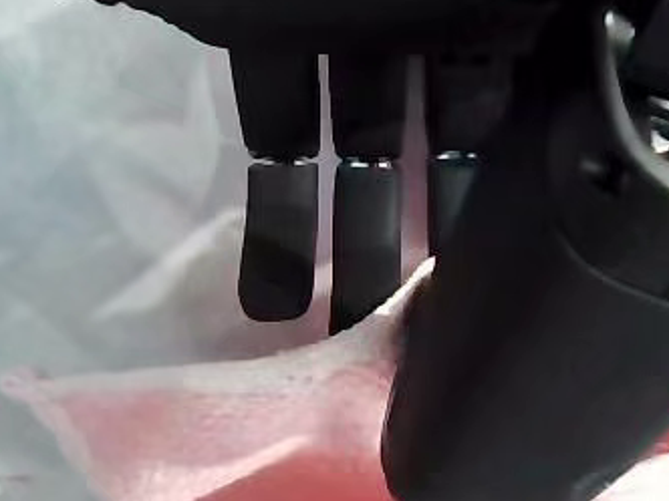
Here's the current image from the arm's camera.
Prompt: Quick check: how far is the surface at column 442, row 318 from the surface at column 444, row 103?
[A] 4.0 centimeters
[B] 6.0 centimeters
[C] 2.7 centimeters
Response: [B]

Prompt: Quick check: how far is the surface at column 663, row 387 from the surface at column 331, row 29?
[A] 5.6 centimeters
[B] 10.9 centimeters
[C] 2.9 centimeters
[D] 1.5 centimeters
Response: [A]

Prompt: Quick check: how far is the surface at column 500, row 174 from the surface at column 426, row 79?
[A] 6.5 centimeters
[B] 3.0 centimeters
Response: [A]

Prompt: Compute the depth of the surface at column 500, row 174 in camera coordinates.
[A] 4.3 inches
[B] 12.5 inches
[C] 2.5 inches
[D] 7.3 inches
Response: [C]

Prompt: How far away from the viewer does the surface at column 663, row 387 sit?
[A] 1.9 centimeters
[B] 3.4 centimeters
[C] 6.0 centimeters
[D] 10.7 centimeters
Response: [C]

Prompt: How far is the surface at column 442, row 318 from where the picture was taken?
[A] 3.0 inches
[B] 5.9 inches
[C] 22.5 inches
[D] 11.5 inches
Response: [A]

